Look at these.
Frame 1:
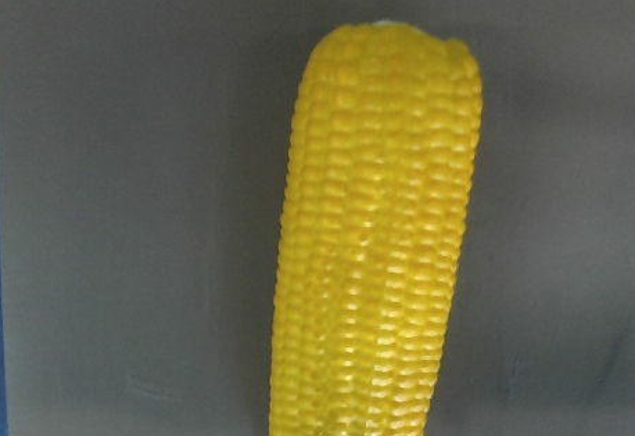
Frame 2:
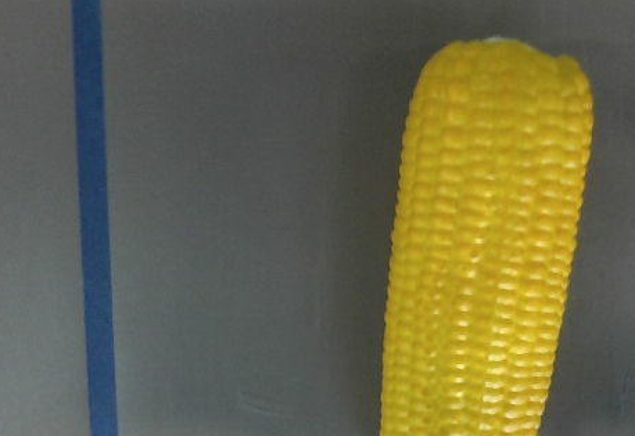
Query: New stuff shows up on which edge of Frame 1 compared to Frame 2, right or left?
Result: right
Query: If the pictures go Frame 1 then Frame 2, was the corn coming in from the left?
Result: yes
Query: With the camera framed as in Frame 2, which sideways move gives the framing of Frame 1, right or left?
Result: right
